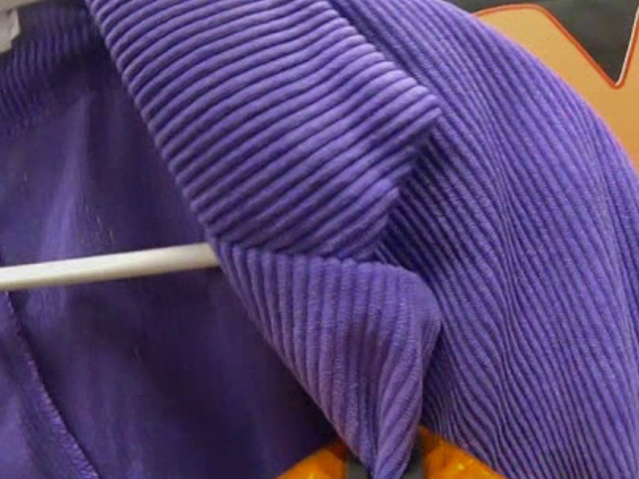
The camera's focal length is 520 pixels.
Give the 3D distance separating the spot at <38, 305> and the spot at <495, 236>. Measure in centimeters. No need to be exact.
14 cm

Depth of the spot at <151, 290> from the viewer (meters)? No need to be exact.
0.15 m

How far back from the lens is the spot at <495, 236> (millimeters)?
116 mm

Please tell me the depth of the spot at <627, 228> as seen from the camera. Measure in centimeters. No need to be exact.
12 cm

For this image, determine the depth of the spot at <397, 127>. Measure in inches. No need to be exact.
4 in

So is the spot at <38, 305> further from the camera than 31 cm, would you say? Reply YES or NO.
NO

